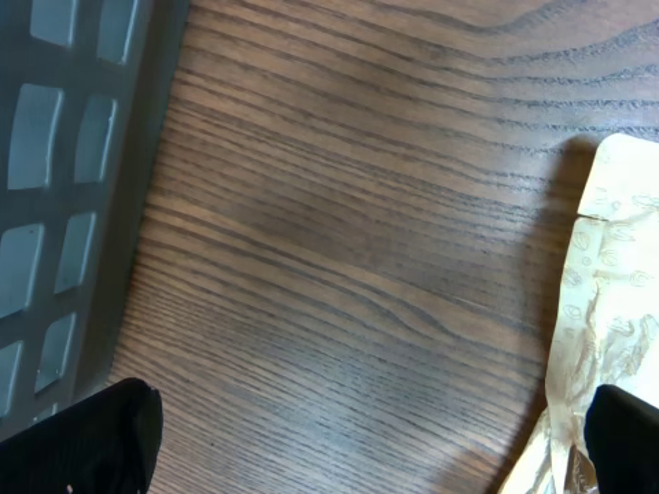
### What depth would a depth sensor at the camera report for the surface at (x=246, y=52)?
Around 0.176 m

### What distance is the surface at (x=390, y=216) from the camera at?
Around 0.172 m

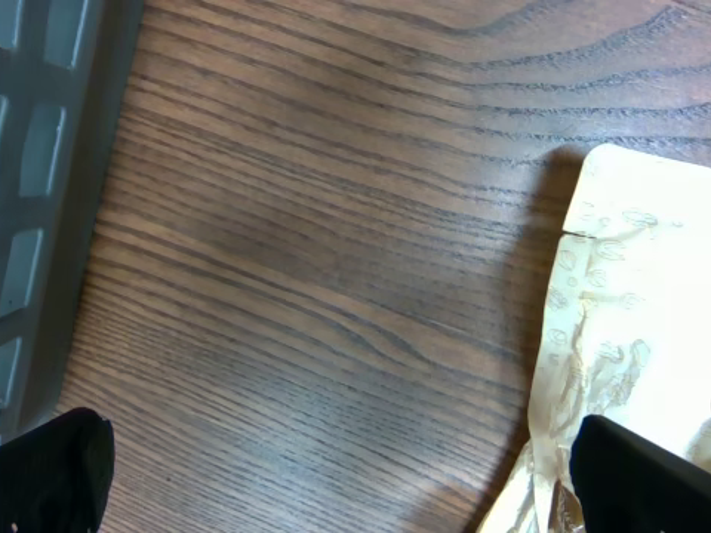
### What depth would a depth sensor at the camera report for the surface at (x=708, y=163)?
Around 0.156 m

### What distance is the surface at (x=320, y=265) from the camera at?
Around 0.178 m

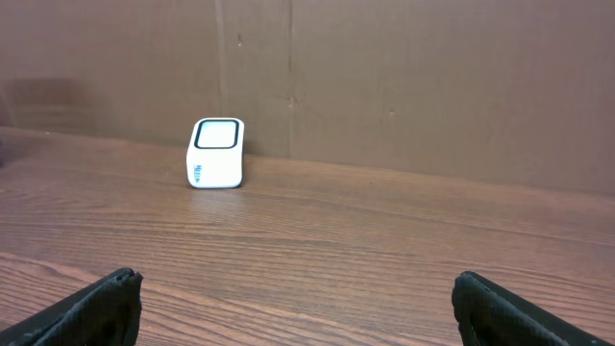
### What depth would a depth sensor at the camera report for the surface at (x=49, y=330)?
Around 0.062 m

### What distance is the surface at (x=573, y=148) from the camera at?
Around 0.532 m

